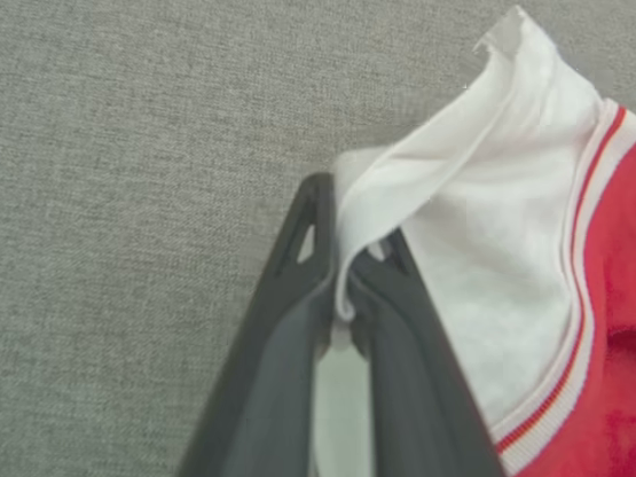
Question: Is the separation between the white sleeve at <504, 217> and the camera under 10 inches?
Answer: yes

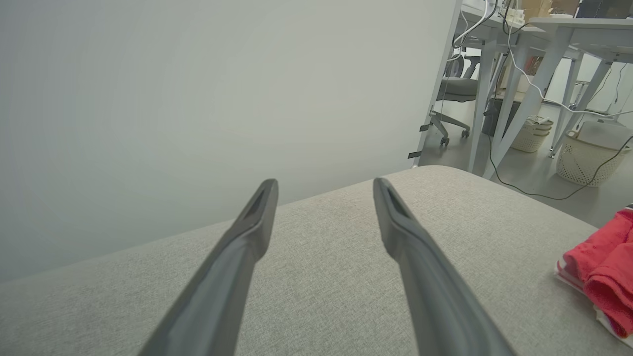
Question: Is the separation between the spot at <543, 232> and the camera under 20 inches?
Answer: yes

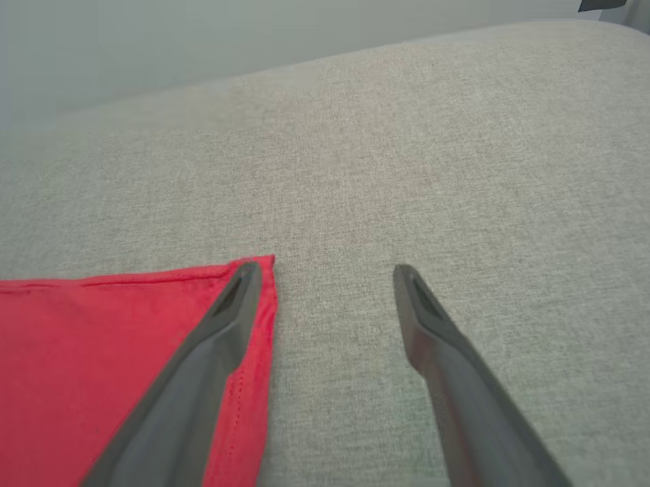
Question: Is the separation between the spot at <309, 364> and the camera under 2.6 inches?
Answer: no

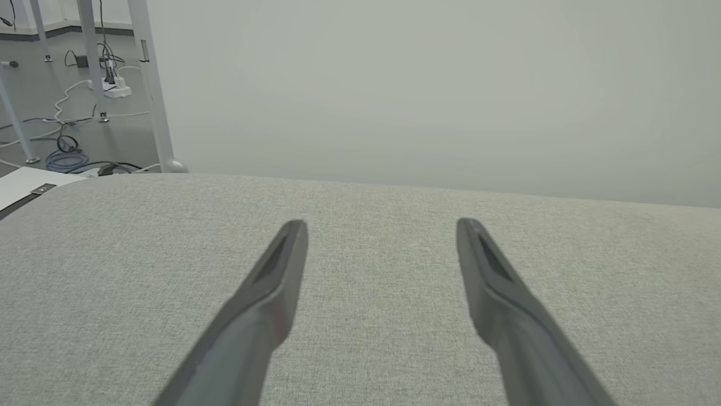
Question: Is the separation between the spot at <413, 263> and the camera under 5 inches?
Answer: no

